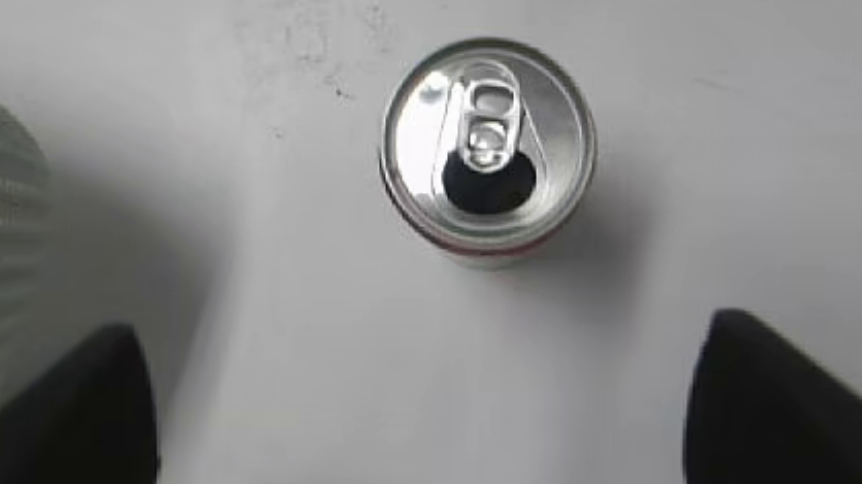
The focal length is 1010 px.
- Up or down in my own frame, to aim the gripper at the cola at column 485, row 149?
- Go down.
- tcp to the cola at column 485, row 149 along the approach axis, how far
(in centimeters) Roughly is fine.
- 13 centimeters along the approach axis.
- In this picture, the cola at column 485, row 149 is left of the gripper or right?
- Right, I think.
